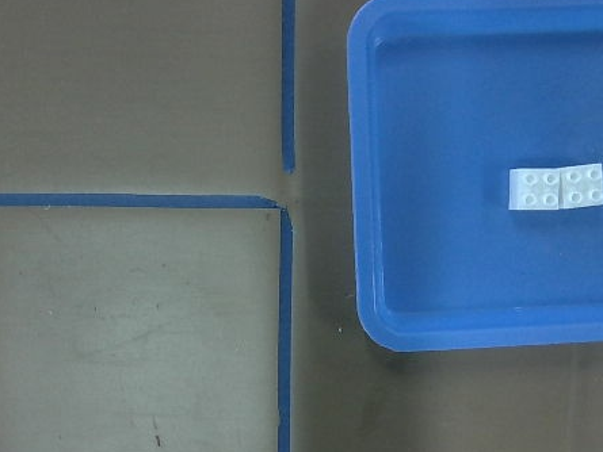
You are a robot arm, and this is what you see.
Give me the depth of pixel column 529, row 357. I need it in centimetres. Use a full sentence.
From the lens, pixel column 529, row 357 is about 51.1 centimeters away.

Along the viewing direction, how far away is the blocks near column 557, row 188 (centimetres)? Use a full sentence.
Looking through the camera, the blocks near column 557, row 188 is about 48.4 centimeters away.

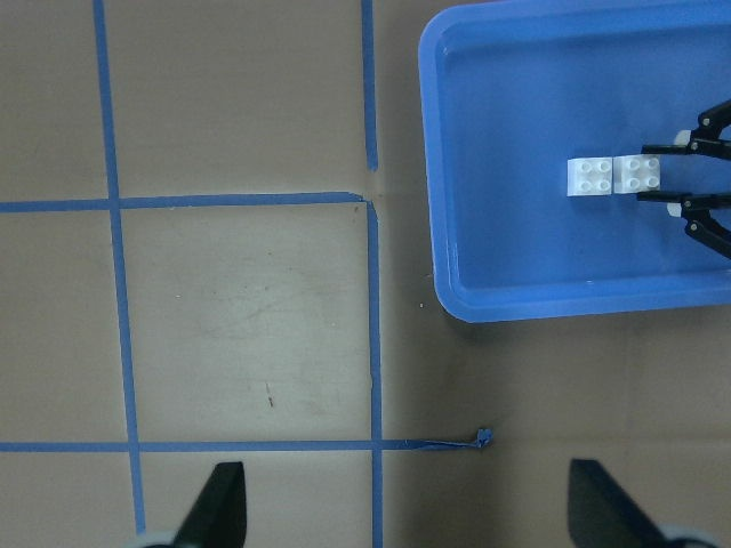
Give me the depth of the tray near column 547, row 308. I need it in centimetres. Use a full sentence.
From the lens, the tray near column 547, row 308 is about 46.9 centimeters away.

Along the viewing direction, how far away is pixel column 588, row 285 (centimetres)? Use a full sentence.
Looking through the camera, pixel column 588, row 285 is about 49.0 centimeters away.

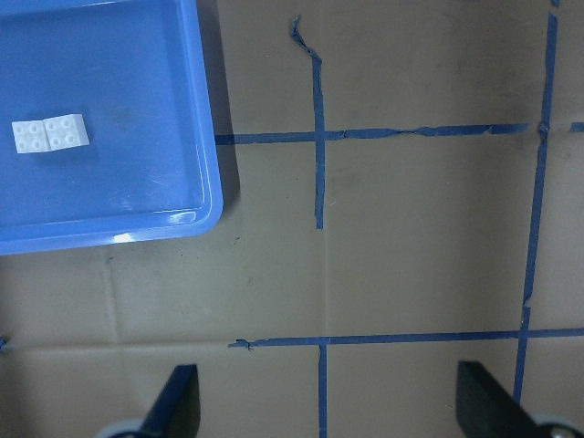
Give me the depth of the blocks near column 50, row 134. I need it in centimetres. Use a full sentence.
From the lens, the blocks near column 50, row 134 is about 43.2 centimeters away.

Along the viewing direction, how far away is pixel column 260, row 355 (centimetres)? Use a full sentence.
Looking through the camera, pixel column 260, row 355 is about 51.0 centimeters away.

